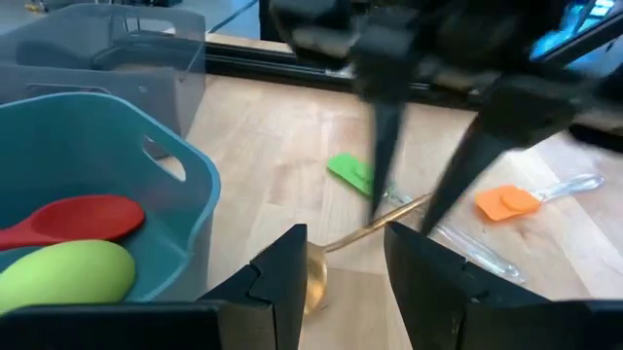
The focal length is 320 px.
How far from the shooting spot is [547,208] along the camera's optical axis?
0.901 ft

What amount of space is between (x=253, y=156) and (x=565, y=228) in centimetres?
27.3

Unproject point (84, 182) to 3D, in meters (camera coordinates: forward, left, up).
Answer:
(0.210, 0.154, -0.003)

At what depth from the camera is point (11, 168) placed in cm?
17.6

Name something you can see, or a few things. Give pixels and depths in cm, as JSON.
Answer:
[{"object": "gold spoon", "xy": [316, 280], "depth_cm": 18.8}]

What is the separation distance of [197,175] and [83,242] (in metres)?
0.08

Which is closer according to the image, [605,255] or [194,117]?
[605,255]

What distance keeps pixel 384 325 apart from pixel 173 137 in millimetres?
155

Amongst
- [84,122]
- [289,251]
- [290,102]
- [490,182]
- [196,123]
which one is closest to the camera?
[289,251]

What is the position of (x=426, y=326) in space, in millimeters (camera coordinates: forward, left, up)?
(75, -27, -36)

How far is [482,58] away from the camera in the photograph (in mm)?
131

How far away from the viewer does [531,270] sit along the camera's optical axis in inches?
8.65

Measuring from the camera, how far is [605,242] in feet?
0.82

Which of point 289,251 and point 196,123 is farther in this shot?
point 196,123

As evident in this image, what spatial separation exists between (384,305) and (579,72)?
0.490 ft

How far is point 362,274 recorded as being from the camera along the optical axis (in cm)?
20.4

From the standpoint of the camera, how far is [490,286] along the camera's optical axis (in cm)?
6.2

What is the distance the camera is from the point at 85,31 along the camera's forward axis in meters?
0.35
